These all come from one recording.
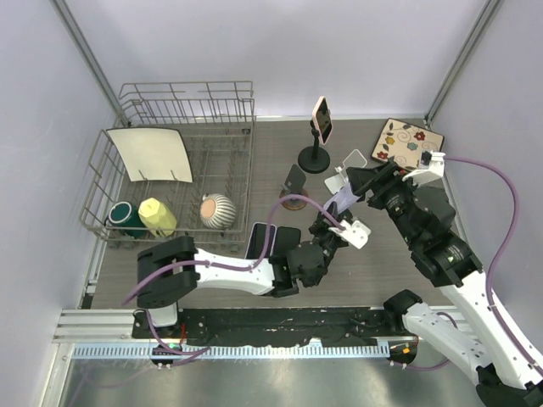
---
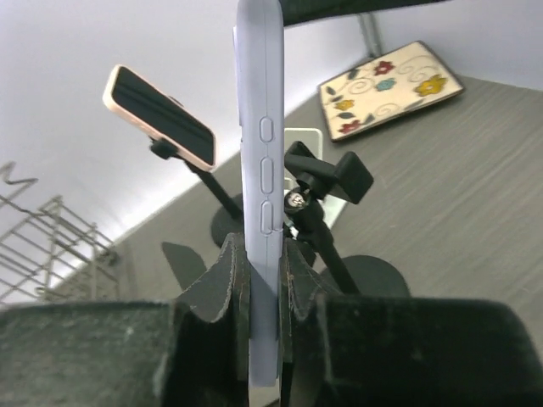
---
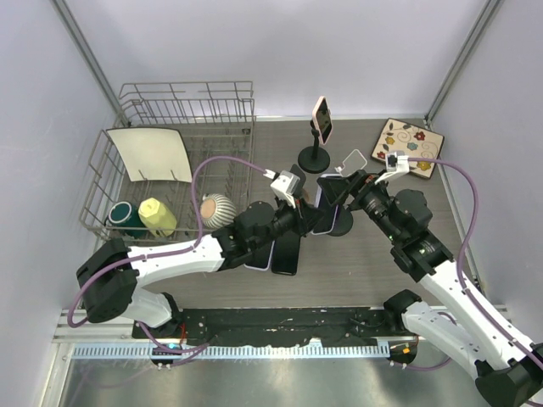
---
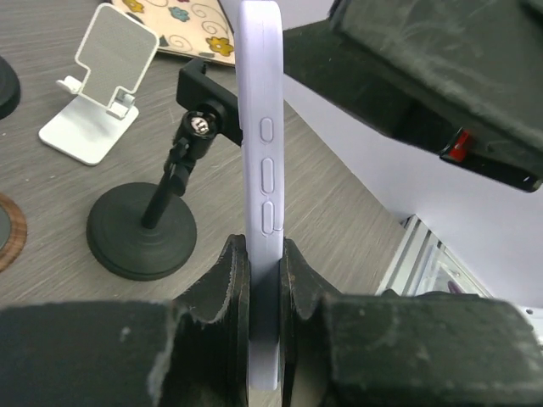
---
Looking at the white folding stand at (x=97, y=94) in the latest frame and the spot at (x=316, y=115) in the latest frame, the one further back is the spot at (x=316, y=115) in the latest frame.
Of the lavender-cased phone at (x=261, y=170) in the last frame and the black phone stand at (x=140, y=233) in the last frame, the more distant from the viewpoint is the black phone stand.
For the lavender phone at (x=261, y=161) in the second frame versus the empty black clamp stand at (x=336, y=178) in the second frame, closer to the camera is the lavender phone.
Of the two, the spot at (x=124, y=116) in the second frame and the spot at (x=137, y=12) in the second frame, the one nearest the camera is the spot at (x=124, y=116) in the second frame.
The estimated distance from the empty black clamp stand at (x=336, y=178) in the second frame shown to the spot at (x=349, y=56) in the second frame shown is 62.5 centimetres.
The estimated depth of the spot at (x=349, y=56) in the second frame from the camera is 74.8 centimetres.
